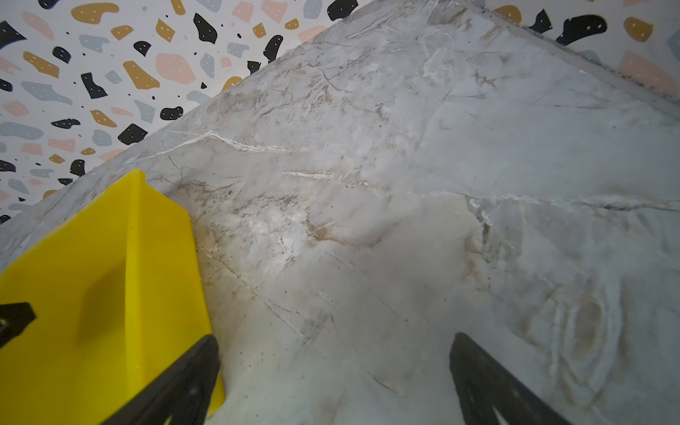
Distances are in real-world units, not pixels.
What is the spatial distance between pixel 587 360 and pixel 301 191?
0.23 m

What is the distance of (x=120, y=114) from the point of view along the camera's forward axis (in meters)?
0.48

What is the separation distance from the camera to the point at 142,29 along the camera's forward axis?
0.40m

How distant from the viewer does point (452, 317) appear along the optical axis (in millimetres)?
156

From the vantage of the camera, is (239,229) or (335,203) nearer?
(335,203)

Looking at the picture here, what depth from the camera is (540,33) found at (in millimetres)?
305

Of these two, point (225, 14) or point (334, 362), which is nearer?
point (334, 362)

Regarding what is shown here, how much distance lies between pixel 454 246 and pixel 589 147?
0.12m

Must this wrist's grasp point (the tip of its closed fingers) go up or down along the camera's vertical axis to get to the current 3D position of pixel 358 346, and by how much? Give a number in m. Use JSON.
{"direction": "down", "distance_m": 0.039}

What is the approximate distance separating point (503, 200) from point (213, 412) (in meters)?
0.26

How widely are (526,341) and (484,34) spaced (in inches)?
11.77

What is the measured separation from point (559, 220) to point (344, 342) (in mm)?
166

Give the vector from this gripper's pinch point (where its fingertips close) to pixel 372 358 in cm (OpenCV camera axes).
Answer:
(2.7, 4.3, 6.6)

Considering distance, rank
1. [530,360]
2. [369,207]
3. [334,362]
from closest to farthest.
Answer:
[530,360] → [334,362] → [369,207]

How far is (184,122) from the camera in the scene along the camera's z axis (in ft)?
1.48

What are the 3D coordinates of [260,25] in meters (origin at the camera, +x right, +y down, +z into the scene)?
(-0.134, -0.312, 0.431)

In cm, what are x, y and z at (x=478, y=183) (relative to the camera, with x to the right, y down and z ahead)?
(11.6, -2.0, 19.2)

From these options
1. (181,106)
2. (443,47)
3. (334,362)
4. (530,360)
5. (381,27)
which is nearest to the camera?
(530,360)

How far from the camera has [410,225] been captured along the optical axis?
0.20 m

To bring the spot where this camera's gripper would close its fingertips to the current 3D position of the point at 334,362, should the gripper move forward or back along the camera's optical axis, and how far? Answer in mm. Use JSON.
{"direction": "forward", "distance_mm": 73}

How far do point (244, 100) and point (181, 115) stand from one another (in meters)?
0.20

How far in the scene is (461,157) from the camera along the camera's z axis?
209 mm

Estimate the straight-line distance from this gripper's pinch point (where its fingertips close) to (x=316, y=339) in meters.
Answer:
0.10

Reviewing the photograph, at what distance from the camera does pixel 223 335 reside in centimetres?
20.8

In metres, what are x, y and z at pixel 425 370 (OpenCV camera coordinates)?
(0.056, 0.093, 0.147)

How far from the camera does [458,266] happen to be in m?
0.17

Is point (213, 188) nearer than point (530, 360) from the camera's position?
No
